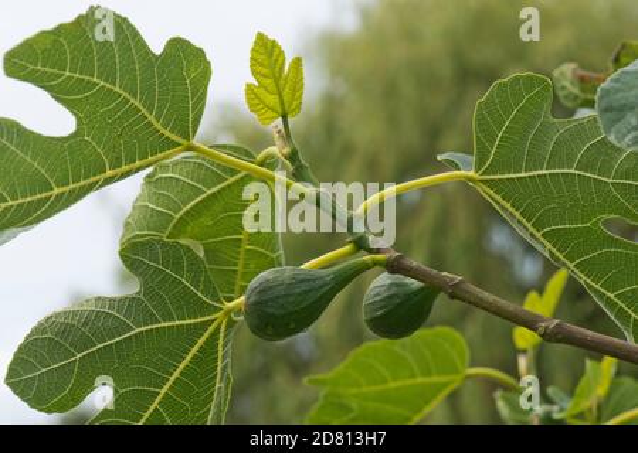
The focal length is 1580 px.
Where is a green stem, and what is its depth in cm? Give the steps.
Pixel: (411, 187)
Opposite edges: (357, 208), (472, 173)
Size in pixels = sqrt((472 - 357)^2 + (208 - 173)^2) = 120 px
Actual size ≈ 5.2 cm
Depth = focal length * actual size / size in pixels = 1580 * 5.2 / 120 = 68.5 cm
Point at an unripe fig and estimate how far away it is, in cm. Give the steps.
Pixel: (295, 297)
Opposite edges: (245, 320), (372, 261)
Size in pixels = sqrt((372 - 245)^2 + (320 - 261)^2) = 140 px
Actual size ≈ 5.8 cm
Depth = focal length * actual size / size in pixels = 1580 * 5.8 / 140 = 65.5 cm
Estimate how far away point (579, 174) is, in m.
0.697
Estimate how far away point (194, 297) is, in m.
0.719
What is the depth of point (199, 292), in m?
0.718
